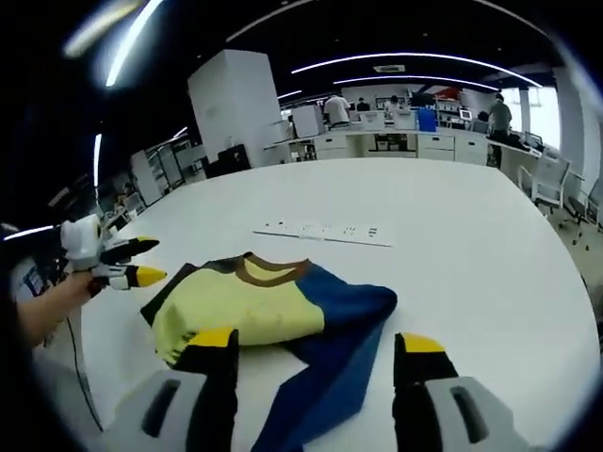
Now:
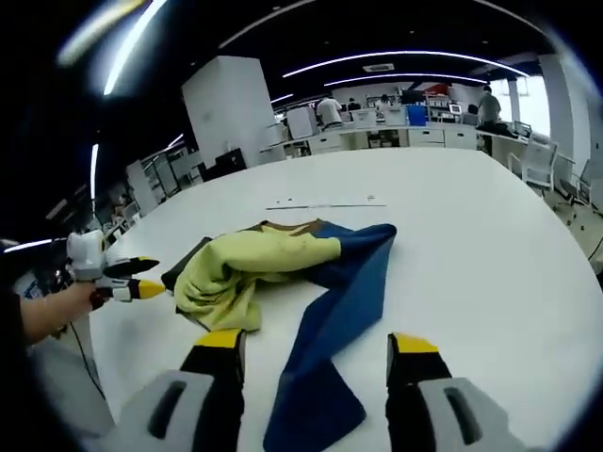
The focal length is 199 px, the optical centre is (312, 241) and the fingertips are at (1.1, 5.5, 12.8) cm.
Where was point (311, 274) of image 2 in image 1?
[293, 346]
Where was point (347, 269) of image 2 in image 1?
[337, 347]
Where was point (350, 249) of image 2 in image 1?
[337, 324]
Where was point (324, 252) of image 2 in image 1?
[304, 330]
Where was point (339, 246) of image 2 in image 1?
[323, 320]
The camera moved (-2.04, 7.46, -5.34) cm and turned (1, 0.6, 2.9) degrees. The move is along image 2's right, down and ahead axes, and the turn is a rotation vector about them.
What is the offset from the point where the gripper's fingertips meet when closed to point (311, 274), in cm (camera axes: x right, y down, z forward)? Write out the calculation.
In image 1: (293, 346)
Lens distortion: too large to triangulate
Depth ≈ 24.5 cm
Right of the camera = (x - centre x) · depth / focal length = (311 - 312) · 24.5 / 199 = -0.1 cm
Down from the camera = (y - centre y) · depth / focal length = (274 - 241) · 24.5 / 199 = 4.1 cm
Offset = (right, down, depth) - fingertips = (-0.1, 4.1, 24.5) - (1.1, 5.5, 12.8) = (-1.2, -1.4, 11.7) cm
If I closed now, would that point be between the fingertips? no
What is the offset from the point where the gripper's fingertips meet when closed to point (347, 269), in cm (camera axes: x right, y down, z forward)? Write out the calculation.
In image 1: (337, 347)
Lens distortion: too large to triangulate
Depth ≈ 22.6 cm
Right of the camera = (x - centre x) · depth / focal length = (347 - 312) · 22.6 / 199 = 4.0 cm
Down from the camera = (y - centre y) · depth / focal length = (269 - 241) · 22.6 / 199 = 3.2 cm
Offset = (right, down, depth) - fingertips = (4.0, 3.2, 22.6) - (1.1, 5.5, 12.8) = (2.9, -2.3, 9.8) cm
If I closed now, would that point be between the fingertips? no
